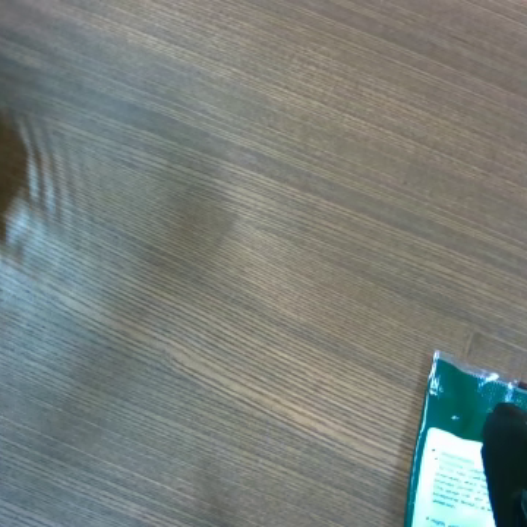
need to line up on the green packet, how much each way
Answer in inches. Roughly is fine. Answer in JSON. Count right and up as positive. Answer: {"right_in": 4, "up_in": -6}
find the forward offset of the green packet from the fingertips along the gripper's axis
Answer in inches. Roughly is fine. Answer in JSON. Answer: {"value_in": 4}
